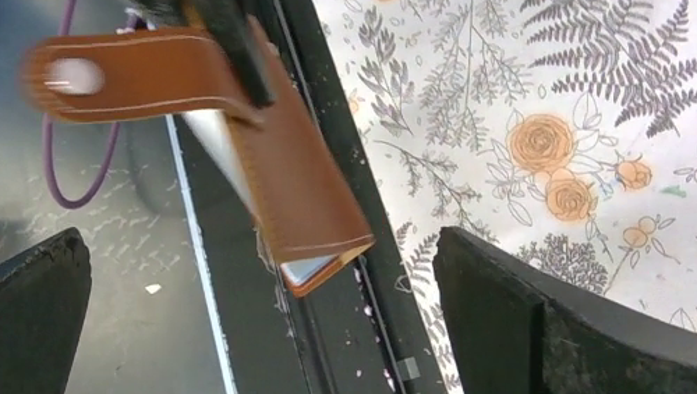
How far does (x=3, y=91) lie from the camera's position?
624 mm

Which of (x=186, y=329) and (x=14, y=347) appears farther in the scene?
(x=186, y=329)

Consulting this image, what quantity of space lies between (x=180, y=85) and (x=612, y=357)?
105 millimetres

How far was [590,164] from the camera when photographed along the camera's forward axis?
406mm

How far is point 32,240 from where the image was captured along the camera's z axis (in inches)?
22.26

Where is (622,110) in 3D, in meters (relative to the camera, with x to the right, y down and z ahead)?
(0.171, -0.056, 0.405)

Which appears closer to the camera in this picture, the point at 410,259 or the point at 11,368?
the point at 11,368

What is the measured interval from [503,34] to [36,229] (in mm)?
462

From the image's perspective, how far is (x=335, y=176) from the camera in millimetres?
208

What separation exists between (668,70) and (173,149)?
37.5 centimetres

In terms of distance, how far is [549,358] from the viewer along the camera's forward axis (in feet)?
0.321

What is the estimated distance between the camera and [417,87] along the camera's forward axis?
1.494ft

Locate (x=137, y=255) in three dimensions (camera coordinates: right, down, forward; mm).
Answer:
(-186, 52, 515)

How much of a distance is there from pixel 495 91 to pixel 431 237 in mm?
112

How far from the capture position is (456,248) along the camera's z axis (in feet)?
0.473

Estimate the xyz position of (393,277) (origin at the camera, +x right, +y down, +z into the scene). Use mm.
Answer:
(30, 57, 442)

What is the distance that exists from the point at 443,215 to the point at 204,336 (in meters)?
0.210

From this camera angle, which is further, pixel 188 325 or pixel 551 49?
pixel 188 325

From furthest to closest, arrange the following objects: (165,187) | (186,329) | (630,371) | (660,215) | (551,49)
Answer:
(165,187)
(186,329)
(551,49)
(660,215)
(630,371)

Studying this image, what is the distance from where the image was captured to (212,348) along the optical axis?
47.2cm

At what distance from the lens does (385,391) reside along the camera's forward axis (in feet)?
1.387

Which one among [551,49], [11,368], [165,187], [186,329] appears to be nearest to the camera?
[11,368]

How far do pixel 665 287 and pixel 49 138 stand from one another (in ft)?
1.754
